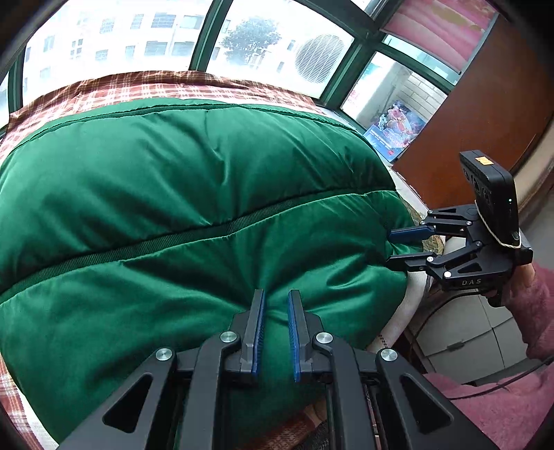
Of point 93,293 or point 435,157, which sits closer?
point 93,293

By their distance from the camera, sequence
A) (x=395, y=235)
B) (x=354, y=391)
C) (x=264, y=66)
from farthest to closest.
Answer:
(x=264, y=66) → (x=395, y=235) → (x=354, y=391)

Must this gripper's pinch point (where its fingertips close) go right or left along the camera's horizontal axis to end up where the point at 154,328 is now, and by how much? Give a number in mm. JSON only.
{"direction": "left", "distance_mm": 62}

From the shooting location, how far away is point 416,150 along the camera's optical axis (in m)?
0.578

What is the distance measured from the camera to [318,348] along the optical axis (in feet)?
0.238

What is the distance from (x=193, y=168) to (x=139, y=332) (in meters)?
0.109

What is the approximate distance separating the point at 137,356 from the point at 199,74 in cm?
69.2

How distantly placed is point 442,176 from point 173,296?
0.791 meters

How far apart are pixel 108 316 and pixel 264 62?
33.46 inches

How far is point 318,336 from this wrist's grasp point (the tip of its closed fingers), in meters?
0.056

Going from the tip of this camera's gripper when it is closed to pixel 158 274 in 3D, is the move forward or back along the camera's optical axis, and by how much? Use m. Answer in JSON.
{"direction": "back", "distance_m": 0.023}

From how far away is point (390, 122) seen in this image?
2.212 feet

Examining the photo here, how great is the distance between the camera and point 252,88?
2.000 feet

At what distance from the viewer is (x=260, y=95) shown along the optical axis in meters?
0.576

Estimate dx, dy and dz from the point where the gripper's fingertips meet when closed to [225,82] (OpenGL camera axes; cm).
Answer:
(-15.9, 53.9, -40.1)

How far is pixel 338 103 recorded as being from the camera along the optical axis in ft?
2.876

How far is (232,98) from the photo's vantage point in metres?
0.490

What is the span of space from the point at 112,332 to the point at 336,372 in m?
0.106

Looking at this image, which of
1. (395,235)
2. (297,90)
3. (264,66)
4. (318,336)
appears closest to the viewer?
(318,336)

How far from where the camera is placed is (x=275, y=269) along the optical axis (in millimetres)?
140

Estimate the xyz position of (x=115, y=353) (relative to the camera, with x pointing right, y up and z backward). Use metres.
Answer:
(-0.081, -0.056, -0.076)

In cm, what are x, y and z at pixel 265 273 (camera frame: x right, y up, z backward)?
(-0.7, -2.1, -13.9)

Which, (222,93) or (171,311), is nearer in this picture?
(171,311)

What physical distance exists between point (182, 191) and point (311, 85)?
3.128 ft

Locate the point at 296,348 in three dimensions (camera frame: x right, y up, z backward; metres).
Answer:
(0.008, -0.040, -0.074)

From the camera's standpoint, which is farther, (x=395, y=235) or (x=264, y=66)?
(x=264, y=66)

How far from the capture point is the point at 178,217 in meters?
0.125
